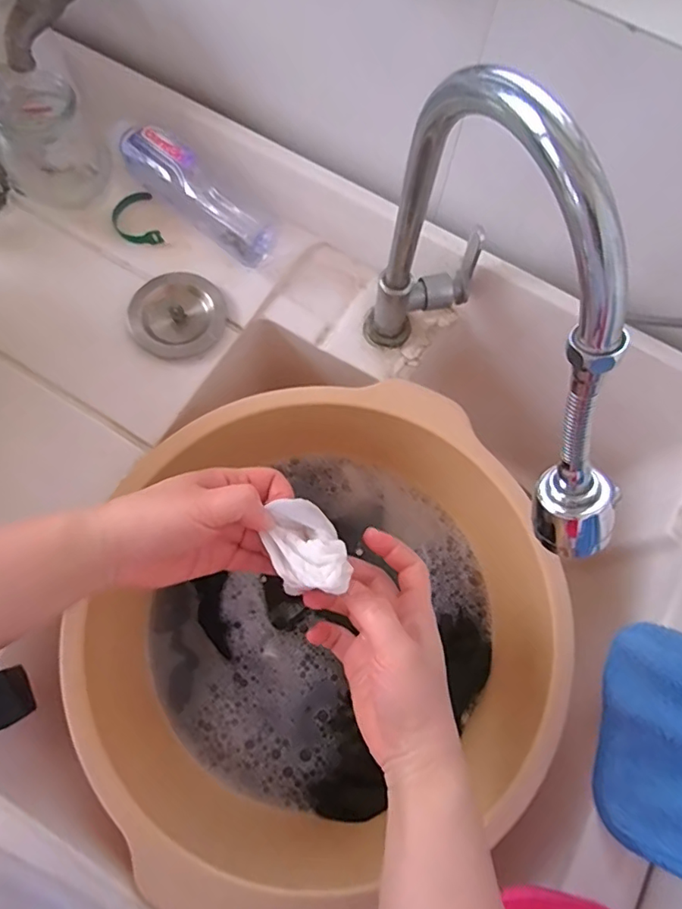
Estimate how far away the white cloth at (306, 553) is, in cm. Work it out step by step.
Edges: (287, 498), (330, 594)
Actual span ≈ 6.6 cm
Apparent span = √((330 - 287)² + (594 - 498)²) = 105 px
Focal length ≈ 540 px
Depth = focal length · actual span / apparent span = 540 · 6.6 / 105 = 33.9 cm
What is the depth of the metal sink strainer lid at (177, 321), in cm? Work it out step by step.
Edges: (127, 316), (227, 316)
Actual span ≈ 9.1 cm
Apparent span = 227 - 127 = 100 px
Depth = focal length · actual span / apparent span = 540 · 9.1 / 100 = 49.1 cm
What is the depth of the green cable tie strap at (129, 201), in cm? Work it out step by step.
Edges: (139, 191), (139, 245)
Actual span ≈ 5.2 cm
Apparent span = 245 - 191 = 54 px
Depth = focal length · actual span / apparent span = 540 · 5.2 / 54 = 52.0 cm
